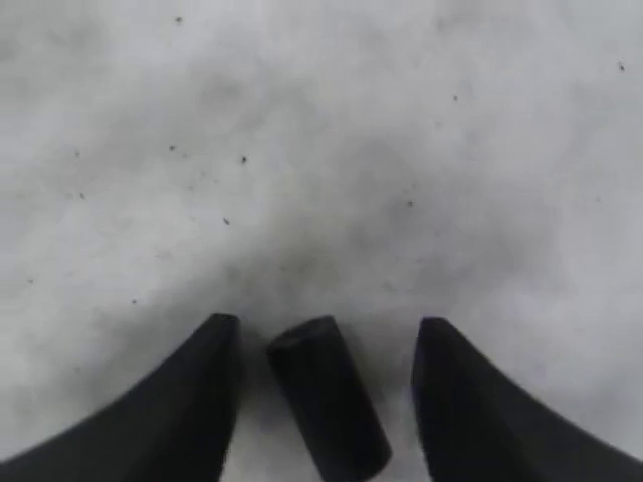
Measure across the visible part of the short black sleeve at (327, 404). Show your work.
Real size ~ 1.8 cm
Endpoints: (295, 419), (365, 388)
Size in pixels = sqrt((365 - 295)**2 + (419 - 388)**2) = 77 px
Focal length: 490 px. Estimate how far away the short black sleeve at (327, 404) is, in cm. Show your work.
Depth = focal length * real size / size in pixels = 490 * 1.8 / 77 = 11.5 cm
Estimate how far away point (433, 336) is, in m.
0.104
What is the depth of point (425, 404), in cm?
10.8
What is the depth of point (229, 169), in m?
0.130
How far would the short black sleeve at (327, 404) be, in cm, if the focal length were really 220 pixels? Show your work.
Depth = focal length * real size / size in pixels = 220 * 1.8 / 77 = 5.1 cm
